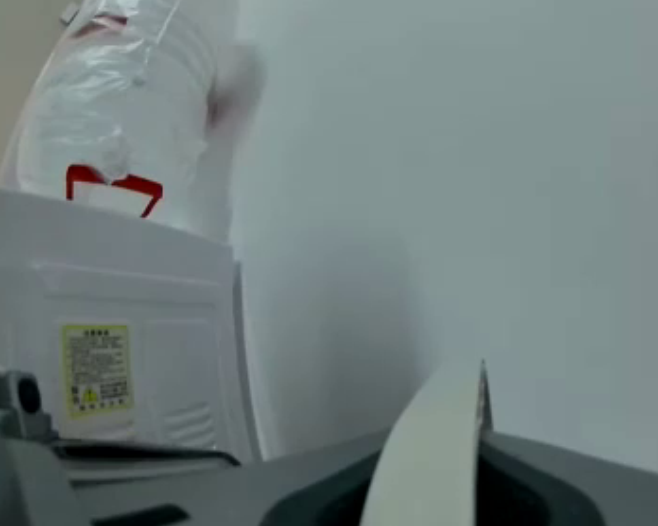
**Question:** camera to point (231, 186) distance pls
Use cm. Round it.
**Answer:** 41 centimetres

**Question:** Of point (413, 449) and point (403, 89), which is a longer way from the camera?
**Answer:** point (403, 89)

**Question:** Give me the range from the camera to point (643, 55). Use cm. Round it.
**Answer:** 15 centimetres

